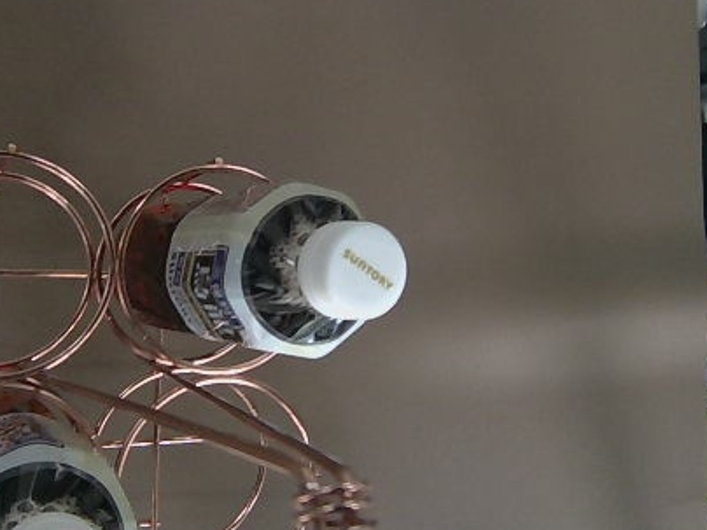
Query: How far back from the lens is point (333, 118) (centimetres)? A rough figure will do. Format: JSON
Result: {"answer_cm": 54}
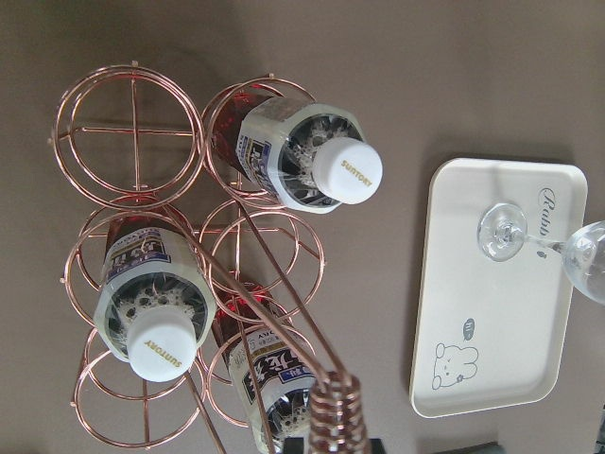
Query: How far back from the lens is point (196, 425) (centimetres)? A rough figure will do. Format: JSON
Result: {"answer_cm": 45}
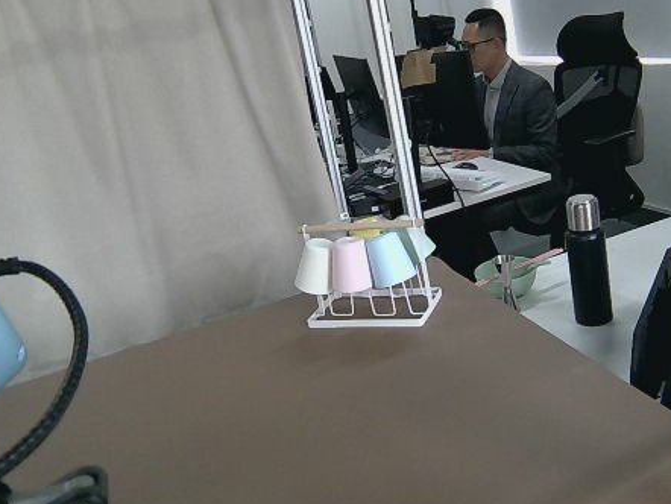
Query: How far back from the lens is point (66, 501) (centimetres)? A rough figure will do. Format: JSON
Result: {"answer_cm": 24}
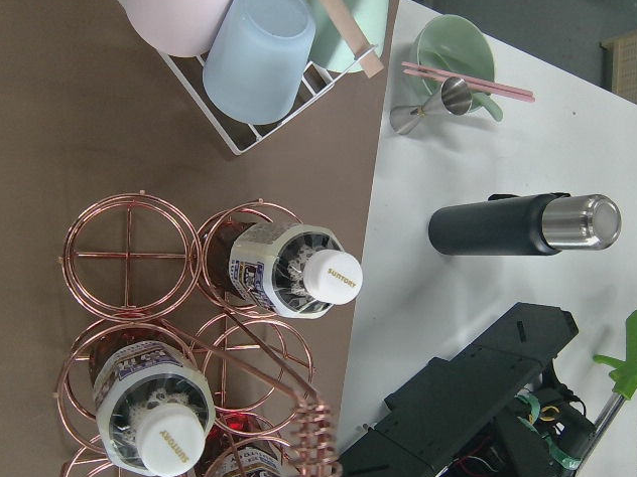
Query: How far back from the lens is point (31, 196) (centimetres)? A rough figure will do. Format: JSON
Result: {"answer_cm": 39}
